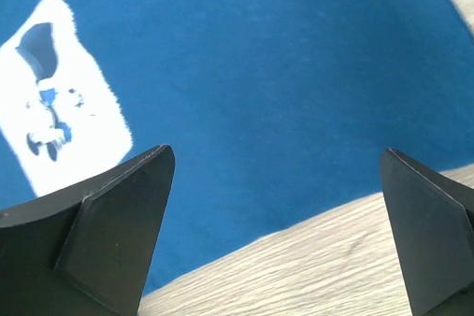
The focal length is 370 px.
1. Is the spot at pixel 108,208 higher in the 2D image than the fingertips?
no
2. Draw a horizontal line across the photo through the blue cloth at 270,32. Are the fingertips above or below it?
below
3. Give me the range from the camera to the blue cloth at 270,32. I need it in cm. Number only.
24.6
